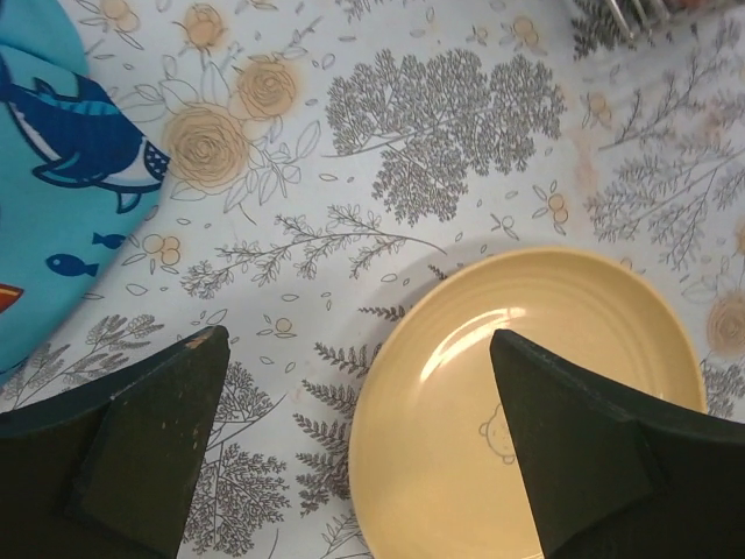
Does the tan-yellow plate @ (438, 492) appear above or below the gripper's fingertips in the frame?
In the frame, the tan-yellow plate @ (438, 492) is below the gripper's fingertips.
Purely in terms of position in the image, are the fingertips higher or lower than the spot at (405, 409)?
In the image, the fingertips appear higher than the spot at (405, 409).
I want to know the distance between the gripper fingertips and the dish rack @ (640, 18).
Distance is 25.0 centimetres.
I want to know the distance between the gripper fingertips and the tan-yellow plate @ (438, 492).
Distance is 13.7 centimetres.
